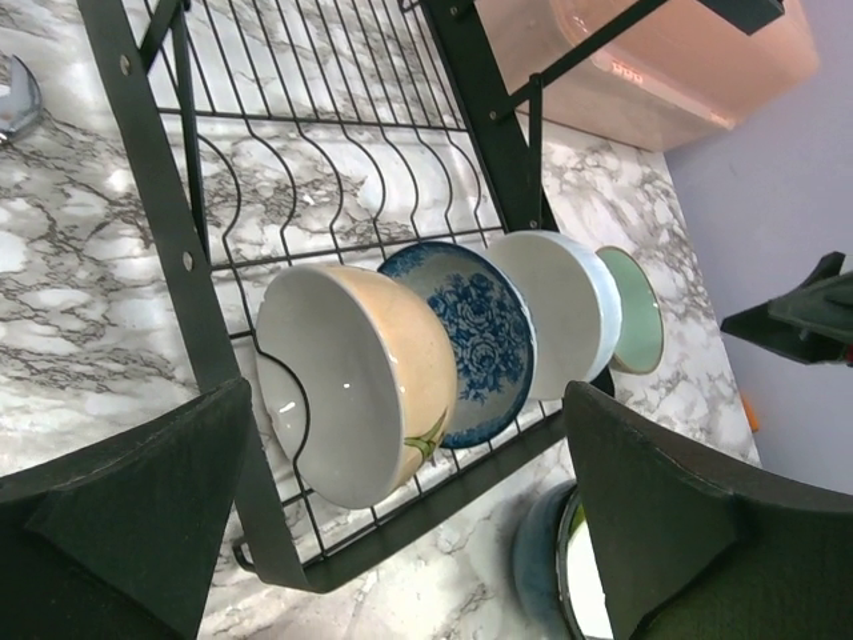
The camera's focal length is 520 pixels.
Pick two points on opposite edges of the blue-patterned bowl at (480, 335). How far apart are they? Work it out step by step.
Physical size ≈ 10.9 cm
Edge pixels: (436, 242), (502, 429)
Size in pixels = √((502 - 436)² + (429 - 242)²) = 198 px
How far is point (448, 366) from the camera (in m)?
0.235
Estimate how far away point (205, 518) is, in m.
0.118
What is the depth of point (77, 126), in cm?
27.0
